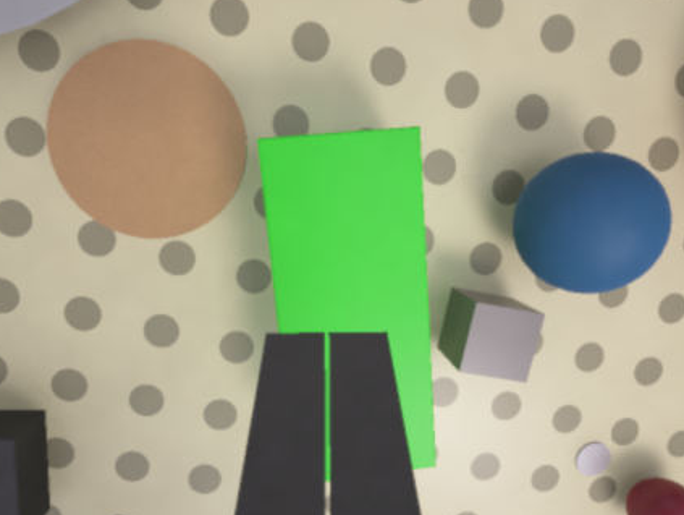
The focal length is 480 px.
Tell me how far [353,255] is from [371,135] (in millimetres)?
48

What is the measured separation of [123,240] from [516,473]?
0.260 metres

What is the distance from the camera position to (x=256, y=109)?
0.774ft

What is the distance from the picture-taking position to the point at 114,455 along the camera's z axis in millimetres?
254

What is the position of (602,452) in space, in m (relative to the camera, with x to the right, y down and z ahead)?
(0.157, 0.118, 0.285)

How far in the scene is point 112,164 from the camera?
0.228 metres

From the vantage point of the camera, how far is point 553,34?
24.7 centimetres

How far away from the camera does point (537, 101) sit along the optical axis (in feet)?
0.823

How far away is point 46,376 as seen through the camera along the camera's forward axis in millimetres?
243

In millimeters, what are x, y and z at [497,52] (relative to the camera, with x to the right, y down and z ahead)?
(78, -103, 245)

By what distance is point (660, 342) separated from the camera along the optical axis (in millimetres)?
280

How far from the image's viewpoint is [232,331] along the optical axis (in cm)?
25.1
